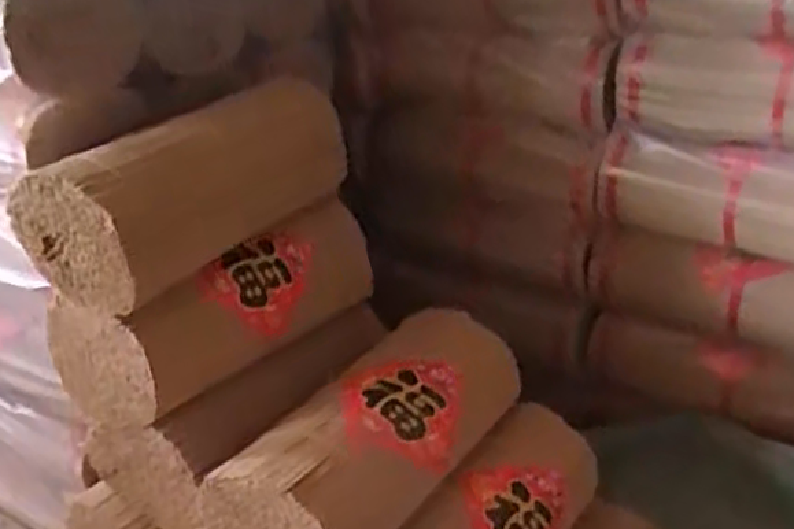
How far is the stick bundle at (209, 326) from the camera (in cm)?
94.5
